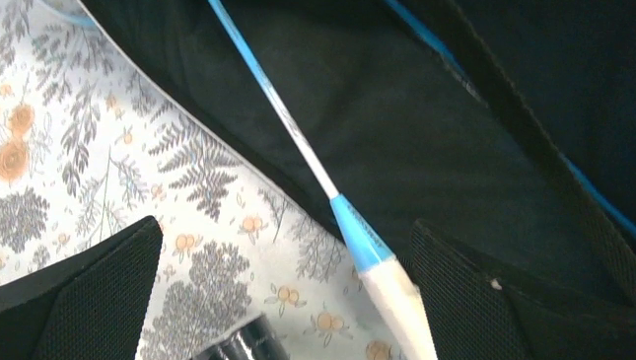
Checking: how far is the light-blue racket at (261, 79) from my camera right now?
34.6 cm.
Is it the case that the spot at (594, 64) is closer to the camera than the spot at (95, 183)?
Yep.
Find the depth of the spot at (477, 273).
9.8 cm.
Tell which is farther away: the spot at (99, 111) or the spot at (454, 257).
The spot at (99, 111).
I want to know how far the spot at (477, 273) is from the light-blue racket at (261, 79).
28.1 cm.
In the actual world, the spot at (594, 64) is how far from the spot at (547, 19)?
4.6 cm.
